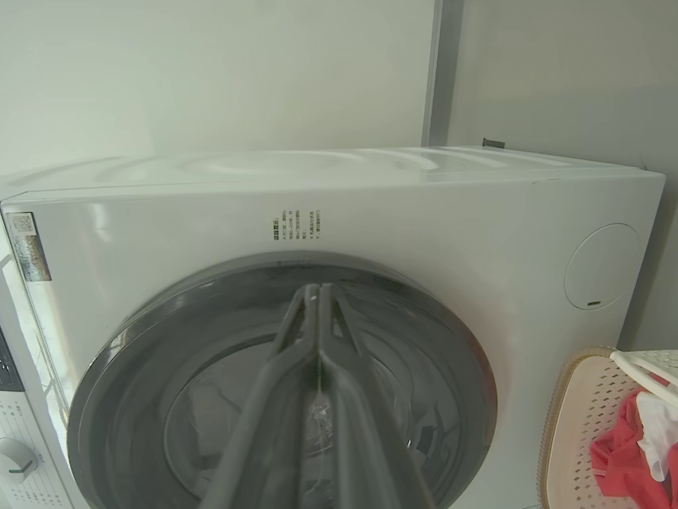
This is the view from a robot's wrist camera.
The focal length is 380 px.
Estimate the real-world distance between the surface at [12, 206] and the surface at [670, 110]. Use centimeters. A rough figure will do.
~72 centimeters

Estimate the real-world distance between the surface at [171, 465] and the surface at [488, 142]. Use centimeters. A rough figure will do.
~85 centimeters

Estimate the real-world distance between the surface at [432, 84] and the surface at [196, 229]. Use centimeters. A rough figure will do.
~81 centimeters

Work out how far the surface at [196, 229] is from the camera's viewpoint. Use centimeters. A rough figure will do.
~37 centimeters

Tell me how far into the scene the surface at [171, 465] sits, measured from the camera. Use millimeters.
~433 millimeters

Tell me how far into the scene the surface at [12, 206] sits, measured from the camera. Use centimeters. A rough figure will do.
~34 centimeters

